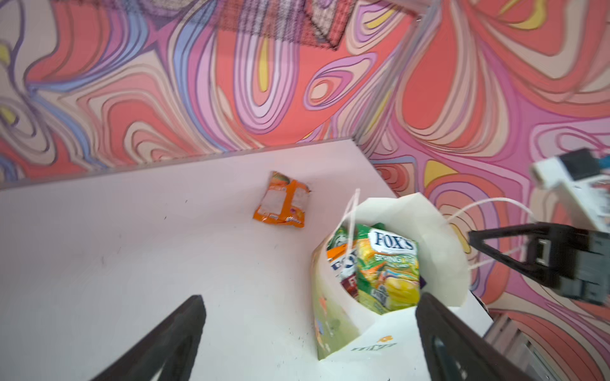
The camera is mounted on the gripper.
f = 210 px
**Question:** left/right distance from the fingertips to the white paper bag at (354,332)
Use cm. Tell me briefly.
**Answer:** Roughly 6.5 cm right.

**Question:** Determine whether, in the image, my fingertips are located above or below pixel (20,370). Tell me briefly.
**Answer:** The fingertips appear above pixel (20,370) in the image.

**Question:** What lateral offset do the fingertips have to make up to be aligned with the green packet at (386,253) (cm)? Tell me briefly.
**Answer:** 13.1 cm right or so.

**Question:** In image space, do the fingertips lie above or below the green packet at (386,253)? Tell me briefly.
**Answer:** The fingertips appear below the green packet at (386,253) in the photo.

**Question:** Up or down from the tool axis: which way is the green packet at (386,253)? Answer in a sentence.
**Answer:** Move the gripper down.

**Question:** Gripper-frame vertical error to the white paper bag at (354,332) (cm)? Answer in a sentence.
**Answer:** Shift 19.8 cm down to line up.

